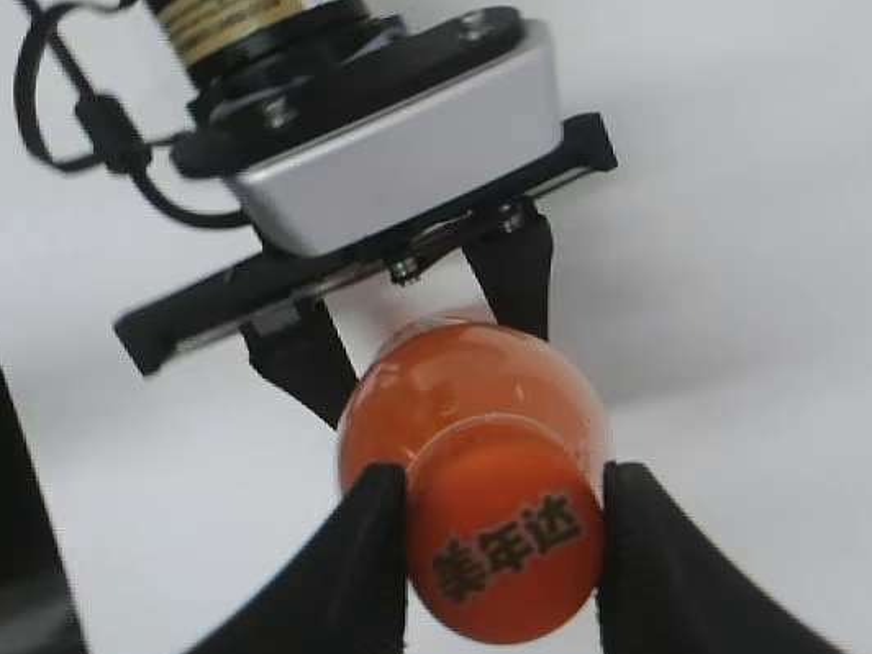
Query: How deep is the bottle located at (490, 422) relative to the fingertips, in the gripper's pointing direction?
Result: 0.5 inches
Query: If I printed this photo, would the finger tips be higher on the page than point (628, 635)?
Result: yes
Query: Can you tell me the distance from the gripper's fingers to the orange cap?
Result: 0.3 inches
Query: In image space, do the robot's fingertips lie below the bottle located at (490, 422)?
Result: yes
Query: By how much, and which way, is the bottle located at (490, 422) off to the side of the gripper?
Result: 0.1 inches left
